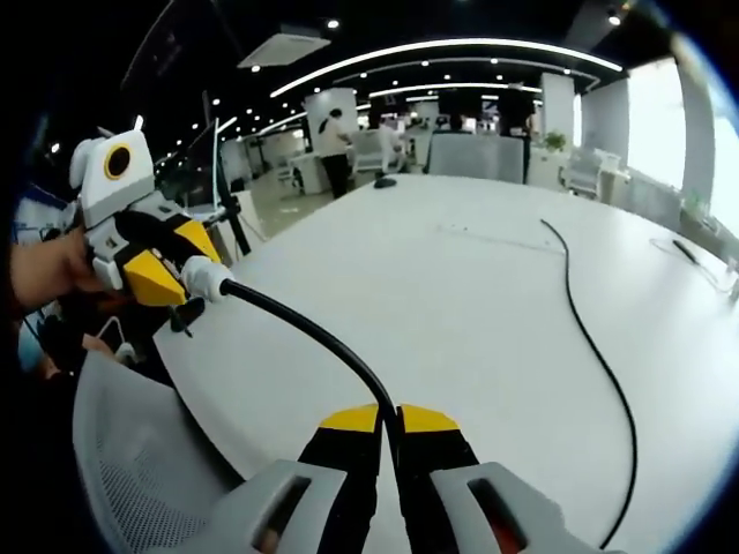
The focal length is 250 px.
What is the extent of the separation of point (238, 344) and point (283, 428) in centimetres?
17.4

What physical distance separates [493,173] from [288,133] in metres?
5.56

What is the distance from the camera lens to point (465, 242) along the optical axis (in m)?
0.49

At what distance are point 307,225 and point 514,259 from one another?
1.864 feet

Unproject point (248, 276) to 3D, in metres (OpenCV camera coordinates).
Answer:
(-0.300, -0.024, 0.499)

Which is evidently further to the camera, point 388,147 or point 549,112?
point 549,112

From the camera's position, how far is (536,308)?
12.15 inches

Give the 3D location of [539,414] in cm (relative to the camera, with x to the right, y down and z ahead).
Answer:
(16.4, 13.2, 18.7)

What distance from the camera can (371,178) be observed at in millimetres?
3110

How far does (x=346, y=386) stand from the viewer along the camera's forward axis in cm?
25.8

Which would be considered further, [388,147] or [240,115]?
[240,115]

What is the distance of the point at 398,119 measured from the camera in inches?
114.76

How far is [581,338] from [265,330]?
467 mm

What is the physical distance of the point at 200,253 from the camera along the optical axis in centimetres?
13.2

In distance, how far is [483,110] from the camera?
2339mm

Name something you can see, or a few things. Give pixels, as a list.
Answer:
- cable (335,339)

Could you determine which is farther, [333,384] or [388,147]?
[388,147]

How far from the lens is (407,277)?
1.354 ft
